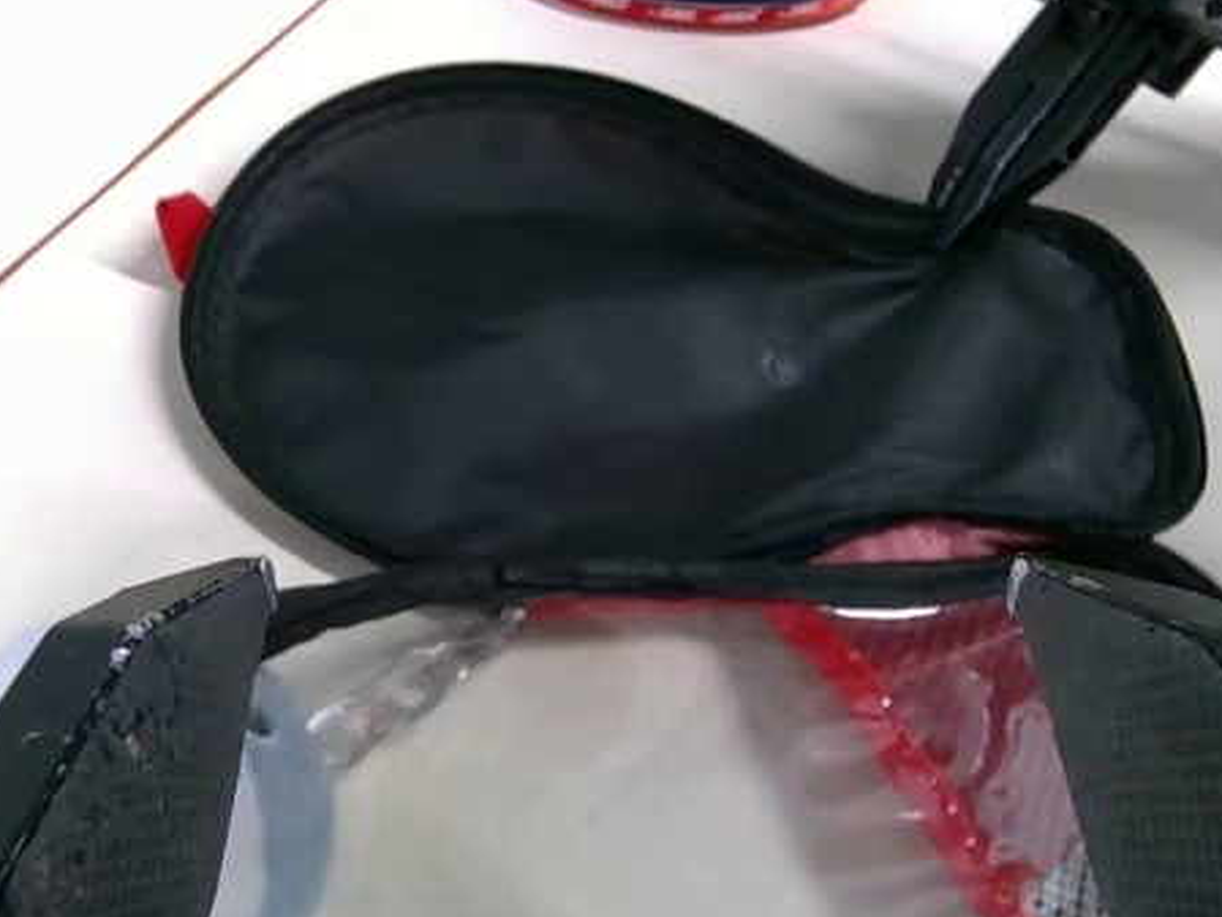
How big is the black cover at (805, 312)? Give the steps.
True span ≈ 27.6 cm
Edge pixels: (183, 312), (1163, 312)
Span in pixels = 1163 − 183 = 980 px
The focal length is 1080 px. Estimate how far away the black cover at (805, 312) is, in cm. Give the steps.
Depth = focal length × true span ÷ span in pixels = 1080 × 27.6 ÷ 980 = 30.4 cm
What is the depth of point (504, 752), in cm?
24.1
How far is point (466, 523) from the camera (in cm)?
25.8
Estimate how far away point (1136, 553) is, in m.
0.270
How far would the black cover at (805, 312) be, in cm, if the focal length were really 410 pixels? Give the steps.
Depth = focal length × true span ÷ span in pixels = 410 × 27.6 ÷ 980 = 11.5 cm
